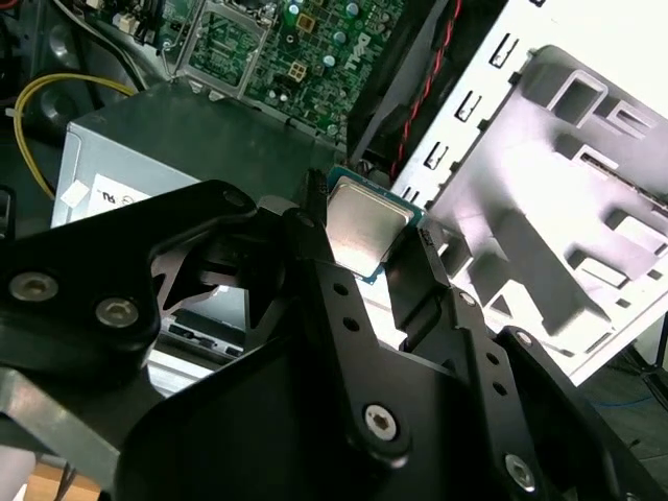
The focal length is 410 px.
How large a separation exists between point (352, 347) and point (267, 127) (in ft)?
0.830

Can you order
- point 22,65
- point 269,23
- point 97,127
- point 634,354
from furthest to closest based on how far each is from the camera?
point 634,354 > point 22,65 > point 269,23 > point 97,127

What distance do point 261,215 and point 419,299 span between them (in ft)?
0.180

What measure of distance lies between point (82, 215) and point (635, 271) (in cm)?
45.3

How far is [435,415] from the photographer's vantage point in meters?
0.078

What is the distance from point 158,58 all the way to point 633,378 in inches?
79.05

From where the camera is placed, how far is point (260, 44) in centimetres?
28.6

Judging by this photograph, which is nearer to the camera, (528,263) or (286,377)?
(286,377)

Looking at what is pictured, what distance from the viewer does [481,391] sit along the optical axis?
8.1 centimetres

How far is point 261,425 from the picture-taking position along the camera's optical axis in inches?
2.44

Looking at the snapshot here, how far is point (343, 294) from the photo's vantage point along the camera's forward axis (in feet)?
0.296

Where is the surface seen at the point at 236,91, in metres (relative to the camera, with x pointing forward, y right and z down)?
(0.288, -0.068, -0.110)

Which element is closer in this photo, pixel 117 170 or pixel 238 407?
pixel 238 407

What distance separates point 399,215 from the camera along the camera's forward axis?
148 millimetres

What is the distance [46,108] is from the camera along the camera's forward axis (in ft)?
1.078

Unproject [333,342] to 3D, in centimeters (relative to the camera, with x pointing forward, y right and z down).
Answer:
(7.3, 0.0, 1.7)

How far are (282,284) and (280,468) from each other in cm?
4.6

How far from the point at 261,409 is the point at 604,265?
40.8cm

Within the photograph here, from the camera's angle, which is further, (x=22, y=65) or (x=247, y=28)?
(x=22, y=65)

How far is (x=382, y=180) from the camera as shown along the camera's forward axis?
19.3 centimetres

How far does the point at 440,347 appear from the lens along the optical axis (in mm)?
107

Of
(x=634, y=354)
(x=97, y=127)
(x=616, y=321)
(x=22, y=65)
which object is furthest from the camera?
(x=634, y=354)

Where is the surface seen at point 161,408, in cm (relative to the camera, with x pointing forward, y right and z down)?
(5.8, -2.5, 2.3)
